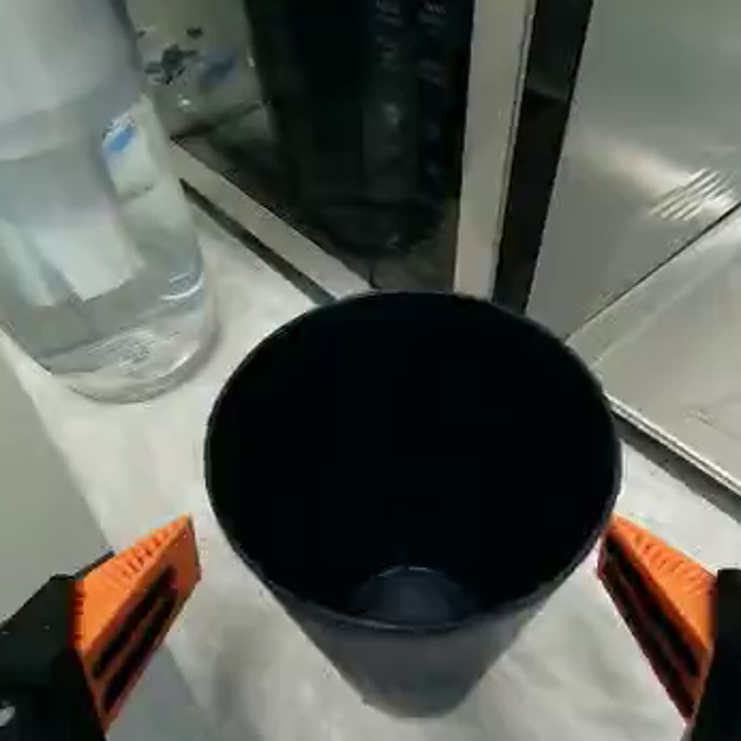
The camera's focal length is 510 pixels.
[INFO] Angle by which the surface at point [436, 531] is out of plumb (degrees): 5 degrees
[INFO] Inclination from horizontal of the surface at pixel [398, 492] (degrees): 84 degrees
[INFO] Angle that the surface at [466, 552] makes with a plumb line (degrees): 6 degrees
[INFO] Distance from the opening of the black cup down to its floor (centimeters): 16 cm
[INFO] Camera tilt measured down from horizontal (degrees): 47 degrees
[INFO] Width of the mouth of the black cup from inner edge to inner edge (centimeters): 8 cm
